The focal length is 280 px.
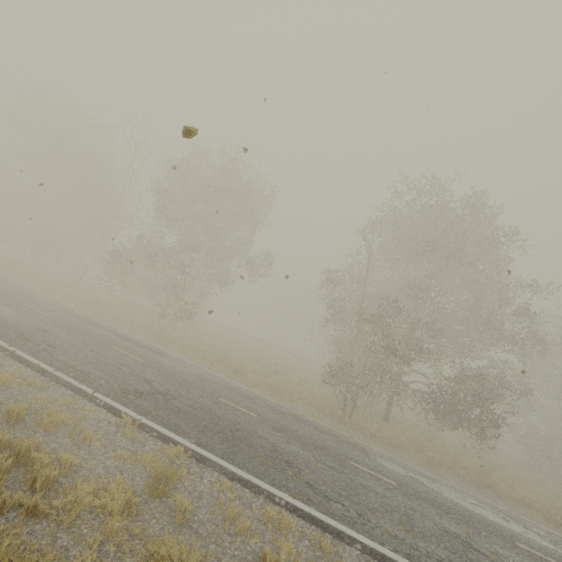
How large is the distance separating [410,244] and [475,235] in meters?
3.49

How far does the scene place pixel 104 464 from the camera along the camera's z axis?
523cm

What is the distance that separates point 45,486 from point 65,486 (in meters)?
0.27

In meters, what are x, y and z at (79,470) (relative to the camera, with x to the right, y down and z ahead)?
(-3.47, 3.26, 4.84)

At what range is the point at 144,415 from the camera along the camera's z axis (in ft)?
23.6

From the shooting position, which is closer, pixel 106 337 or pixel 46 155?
pixel 106 337

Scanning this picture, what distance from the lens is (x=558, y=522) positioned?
12.5 m

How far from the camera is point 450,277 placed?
20.7m

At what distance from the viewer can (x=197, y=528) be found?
4.62 meters

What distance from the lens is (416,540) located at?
640 centimetres

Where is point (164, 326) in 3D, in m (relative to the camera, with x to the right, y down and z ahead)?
(-9.36, 3.64, 22.59)

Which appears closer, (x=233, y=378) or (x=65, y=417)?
(x=65, y=417)

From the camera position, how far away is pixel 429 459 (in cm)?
1380

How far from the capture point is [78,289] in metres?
23.8

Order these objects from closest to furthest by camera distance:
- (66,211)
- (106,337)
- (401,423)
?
(106,337), (401,423), (66,211)

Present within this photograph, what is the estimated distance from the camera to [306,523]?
574 cm

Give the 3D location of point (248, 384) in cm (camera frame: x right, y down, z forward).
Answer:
(-182, 569, 1551)

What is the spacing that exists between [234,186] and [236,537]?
71.0ft

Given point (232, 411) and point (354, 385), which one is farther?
point (354, 385)

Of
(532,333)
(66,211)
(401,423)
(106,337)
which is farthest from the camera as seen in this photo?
(66,211)

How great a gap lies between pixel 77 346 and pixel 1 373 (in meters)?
3.20

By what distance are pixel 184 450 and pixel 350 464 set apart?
5586 millimetres
